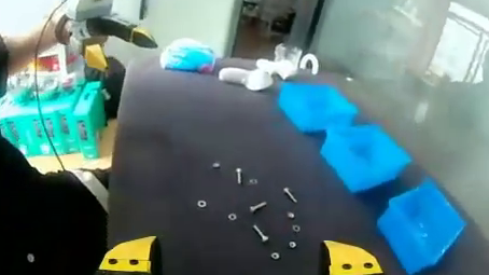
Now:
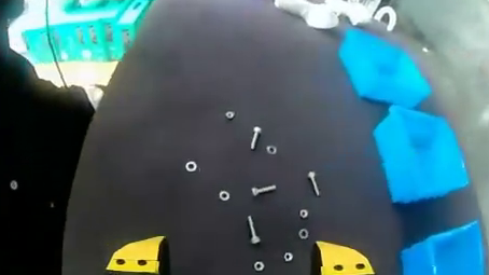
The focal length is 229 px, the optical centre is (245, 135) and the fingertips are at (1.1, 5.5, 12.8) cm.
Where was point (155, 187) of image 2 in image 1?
[178, 223]
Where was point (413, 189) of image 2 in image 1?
[366, 179]
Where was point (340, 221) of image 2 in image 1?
[319, 215]
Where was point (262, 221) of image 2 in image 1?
[264, 226]
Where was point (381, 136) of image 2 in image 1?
[327, 153]
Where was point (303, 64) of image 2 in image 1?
[254, 119]
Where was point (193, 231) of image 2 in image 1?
[217, 246]
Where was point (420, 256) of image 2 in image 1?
[392, 218]
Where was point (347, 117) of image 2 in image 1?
[298, 148]
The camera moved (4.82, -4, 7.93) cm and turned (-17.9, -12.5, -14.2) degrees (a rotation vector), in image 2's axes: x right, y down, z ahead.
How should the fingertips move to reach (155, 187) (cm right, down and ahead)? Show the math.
In image 1: (178, 223)
Lens distortion: small
With the camera's turn undone = (178, 223) rotated by (17.9, 12.5, 14.2) degrees = (223, 135)
Parallax in x = 223 - 155 = 68 px
Pixels from centre = 223 - 245 = -22 px
Depth = (focal length * move right - pixels from centre * move ahead) / parallax = (229 * 4.82 - (-22) * 7.93) / 68 = (1103.78 - (-174.46)) / 68 = 1278.24 / 68 = 18.8 cm
Right of the camera ~ -7.9 cm
Down from the camera ~ 4.5 cm
Offset = (right, down, depth) - fingertips = (-7.9, 4.5, 18.8) - (1.1, 5.5, 12.8) = (-9.0, -1.0, 6.0) cm
Would closing now pinch that exact spot? no
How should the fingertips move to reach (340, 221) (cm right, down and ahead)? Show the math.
In image 1: (319, 215)
Lens distortion: large, but it mostly cancels out here
With the camera's turn undone = (319, 215) rotated by (17.9, 12.5, 14.2) degrees = (357, 166)
Parallax in y = 166 - 221 = -55 px
Pixels from centre = 166 - 135 = 31 px
Depth = (focal length * move down - pixels from centre * move ahead) / parallax = (229 * (-4) - 31 * 7.93) / (-55) = (-916 - 245.83) / (-55) = -1161.83 / (-55) = 21.1 cm
Right of the camera ~ 9.9 cm
Down from the camera ~ 8.9 cm
Offset = (right, down, depth) - fingertips = (9.9, 8.9, 21.1) - (1.1, 5.5, 12.8) = (8.8, 3.4, 8.3) cm
Would closing now pinch that exact spot? no
